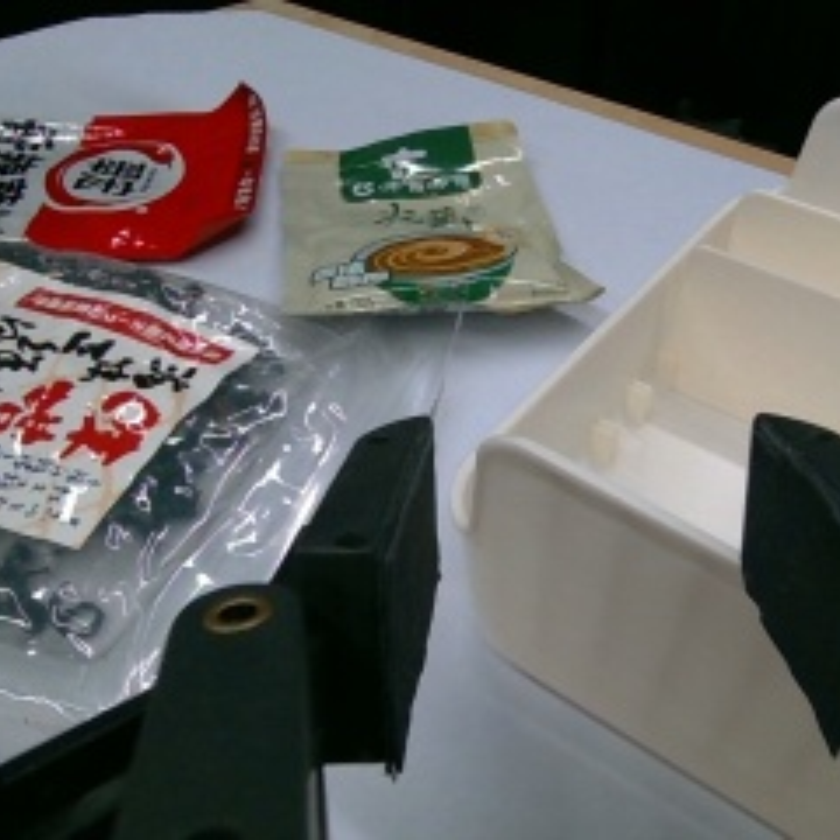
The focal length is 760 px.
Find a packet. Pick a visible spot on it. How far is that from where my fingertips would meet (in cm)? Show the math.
Where the fingertips would meet: at (587, 464), depth ≈ 11.2 cm
Packet: at (418, 229), depth ≈ 35.7 cm
Ahead = object depth - fingertip depth = 35.7 - 11.2 = 24.5 cm
Right of the fingertips ≈ -6.0 cm
Down from the fingertips ≈ -9.6 cm
Distance = √(ahead² + right² + down²) = √(24.5² + (-6.0)² + (-9.6)²) = 27.0 cm
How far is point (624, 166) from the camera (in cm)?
44.2
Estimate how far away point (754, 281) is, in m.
0.25
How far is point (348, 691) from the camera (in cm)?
7.3
